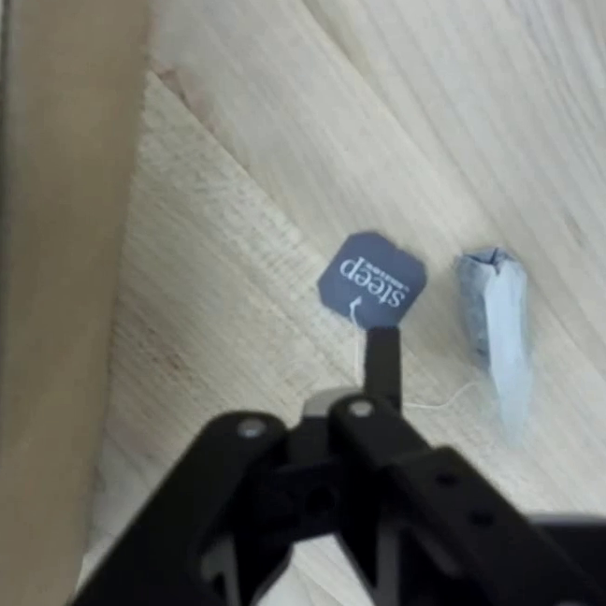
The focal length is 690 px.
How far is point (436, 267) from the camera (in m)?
0.210
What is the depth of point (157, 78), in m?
0.185
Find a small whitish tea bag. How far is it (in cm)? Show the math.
Location: (501, 323)
Edge pixels: (472, 343), (527, 336)
Apparent size = √((527 − 472)² + (343 − 336)²) = 55 px
Actual size ≈ 1.8 cm
Depth = focal length × actual size / apparent size = 690 × 1.8 / 55 = 22.6 cm
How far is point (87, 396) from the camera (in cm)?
19.1
